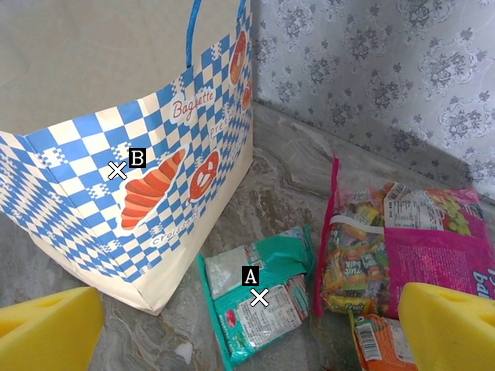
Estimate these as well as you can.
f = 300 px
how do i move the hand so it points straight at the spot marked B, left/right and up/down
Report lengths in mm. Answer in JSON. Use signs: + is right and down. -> {"right_mm": -83, "down_mm": 0}
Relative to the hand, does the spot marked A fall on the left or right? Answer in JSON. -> {"result": "right"}
